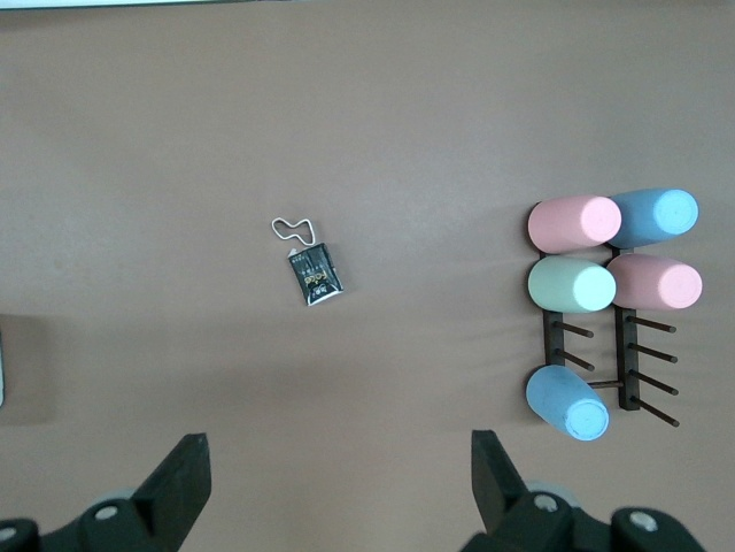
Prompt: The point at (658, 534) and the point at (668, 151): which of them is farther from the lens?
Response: The point at (668, 151)

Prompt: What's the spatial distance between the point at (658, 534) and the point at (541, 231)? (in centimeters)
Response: 54.9 cm

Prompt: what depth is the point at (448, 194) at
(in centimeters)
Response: 62.9 cm

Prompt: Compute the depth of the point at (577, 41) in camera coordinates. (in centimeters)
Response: 62.0 cm

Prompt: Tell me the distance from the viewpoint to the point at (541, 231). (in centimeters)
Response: 59.9 cm

